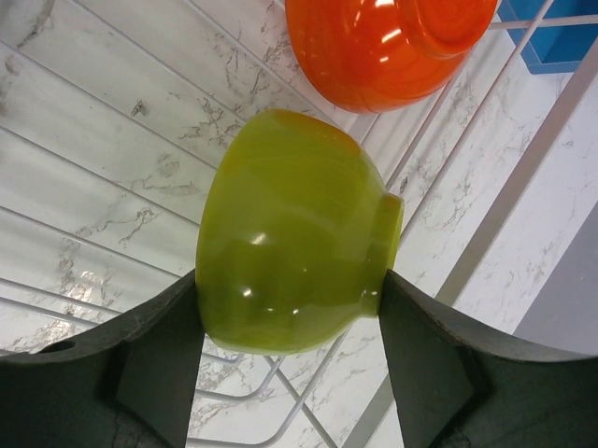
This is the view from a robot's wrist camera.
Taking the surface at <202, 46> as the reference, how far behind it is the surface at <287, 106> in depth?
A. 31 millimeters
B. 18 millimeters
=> A.
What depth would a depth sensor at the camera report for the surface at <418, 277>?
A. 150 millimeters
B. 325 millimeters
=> B.
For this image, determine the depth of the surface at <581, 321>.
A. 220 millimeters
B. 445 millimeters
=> B.
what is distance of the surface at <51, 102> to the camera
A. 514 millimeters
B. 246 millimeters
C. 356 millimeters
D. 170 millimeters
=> D.
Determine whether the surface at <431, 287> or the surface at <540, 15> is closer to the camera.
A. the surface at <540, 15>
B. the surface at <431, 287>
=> A.
